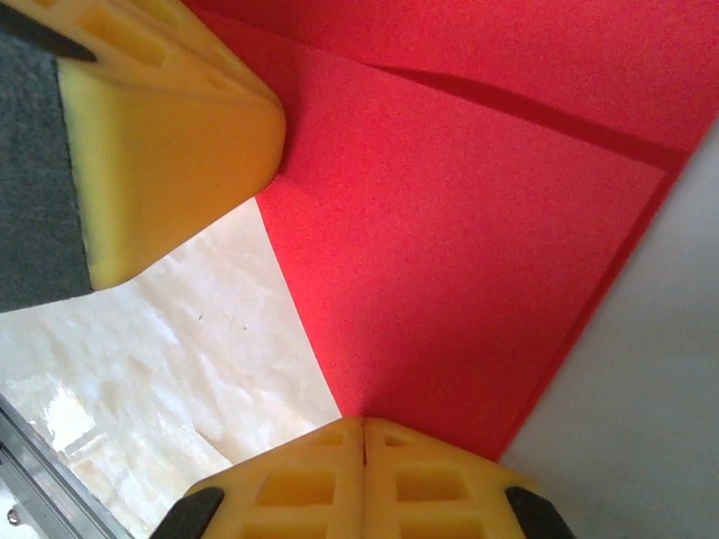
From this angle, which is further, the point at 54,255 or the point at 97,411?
the point at 97,411

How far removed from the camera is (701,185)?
0.054m

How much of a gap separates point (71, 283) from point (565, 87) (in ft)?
0.248

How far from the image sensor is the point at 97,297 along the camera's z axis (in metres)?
0.144

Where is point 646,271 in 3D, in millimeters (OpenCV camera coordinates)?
(39, 0, 59)

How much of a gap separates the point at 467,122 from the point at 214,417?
103 mm

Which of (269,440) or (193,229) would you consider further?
(269,440)

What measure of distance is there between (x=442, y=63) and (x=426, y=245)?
0.091ft

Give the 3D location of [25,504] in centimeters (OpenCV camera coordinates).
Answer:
(-18.7, 12.9, 24.4)

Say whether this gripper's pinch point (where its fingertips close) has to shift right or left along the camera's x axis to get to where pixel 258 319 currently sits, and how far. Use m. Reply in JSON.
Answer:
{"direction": "left", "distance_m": 0.024}

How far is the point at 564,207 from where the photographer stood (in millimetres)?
61

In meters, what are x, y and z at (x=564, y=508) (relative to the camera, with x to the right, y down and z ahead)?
(0.035, 0.040, 0.074)

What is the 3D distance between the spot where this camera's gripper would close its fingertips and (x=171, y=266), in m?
0.068

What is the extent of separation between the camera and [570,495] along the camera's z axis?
0.073 m

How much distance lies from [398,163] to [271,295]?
44 mm

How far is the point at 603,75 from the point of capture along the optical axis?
5.5 centimetres

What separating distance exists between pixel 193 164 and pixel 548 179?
51 millimetres

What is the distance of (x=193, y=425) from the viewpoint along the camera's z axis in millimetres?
131

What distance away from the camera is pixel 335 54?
0.246 ft

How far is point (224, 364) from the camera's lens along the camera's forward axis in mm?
115

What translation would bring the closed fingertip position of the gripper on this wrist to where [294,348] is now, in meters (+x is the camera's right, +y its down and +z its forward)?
(-0.015, -0.019, 0.007)

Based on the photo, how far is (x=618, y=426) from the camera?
0.066 metres

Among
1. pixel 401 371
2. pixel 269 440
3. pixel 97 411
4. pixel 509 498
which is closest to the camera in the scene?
pixel 509 498

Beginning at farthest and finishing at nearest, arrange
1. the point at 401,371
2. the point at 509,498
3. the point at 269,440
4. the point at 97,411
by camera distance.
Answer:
the point at 97,411 > the point at 269,440 > the point at 401,371 > the point at 509,498

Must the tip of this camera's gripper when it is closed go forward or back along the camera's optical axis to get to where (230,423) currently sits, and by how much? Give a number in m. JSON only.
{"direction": "forward", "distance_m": 0.027}

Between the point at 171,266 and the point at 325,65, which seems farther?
the point at 171,266
